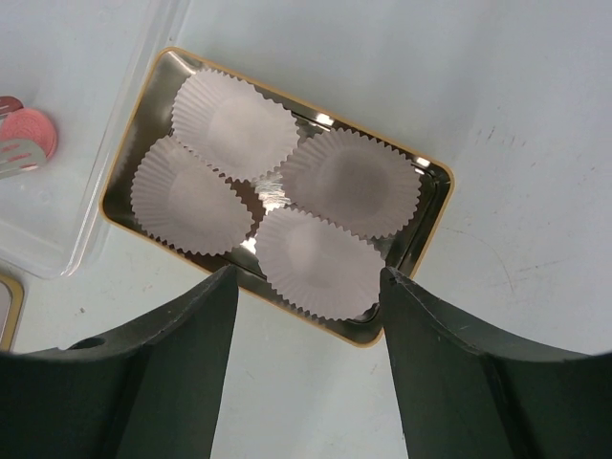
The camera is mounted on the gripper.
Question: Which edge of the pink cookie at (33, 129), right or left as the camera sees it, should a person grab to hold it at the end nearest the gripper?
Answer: right

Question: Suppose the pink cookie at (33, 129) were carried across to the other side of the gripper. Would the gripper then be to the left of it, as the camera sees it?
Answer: yes

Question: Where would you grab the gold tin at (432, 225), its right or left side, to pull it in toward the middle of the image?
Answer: left

